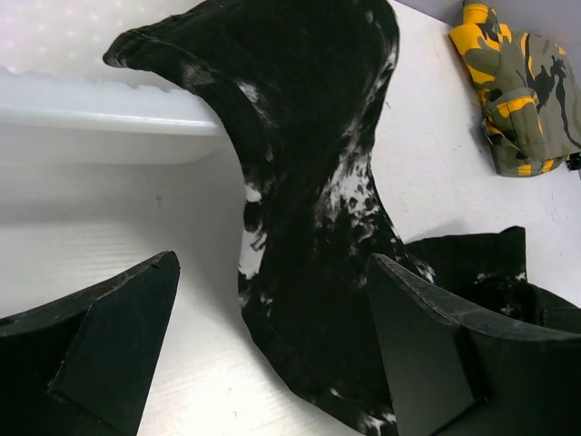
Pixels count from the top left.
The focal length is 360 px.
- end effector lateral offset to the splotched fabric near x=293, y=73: Right: 0.01 metres
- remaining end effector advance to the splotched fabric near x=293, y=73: 0.08 metres
